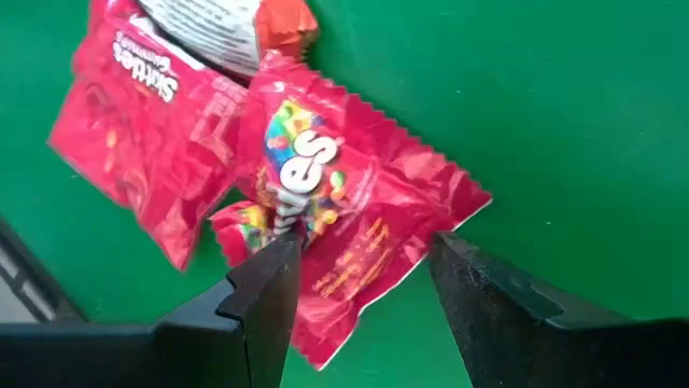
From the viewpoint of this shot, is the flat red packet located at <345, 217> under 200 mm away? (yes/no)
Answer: Yes
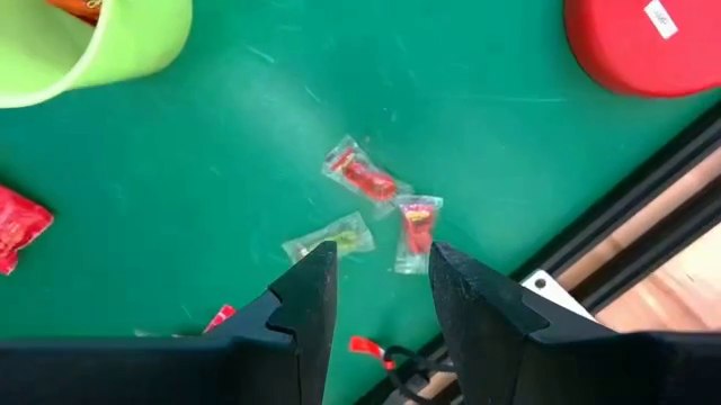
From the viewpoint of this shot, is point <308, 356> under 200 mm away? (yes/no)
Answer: Yes
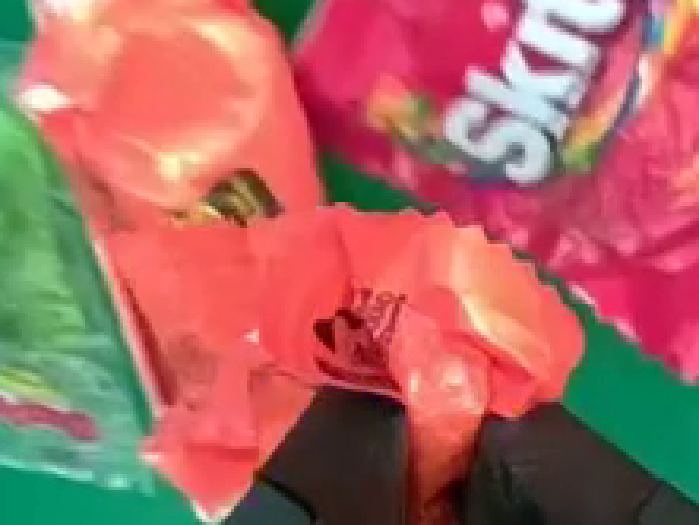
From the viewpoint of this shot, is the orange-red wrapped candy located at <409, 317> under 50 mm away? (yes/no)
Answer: No
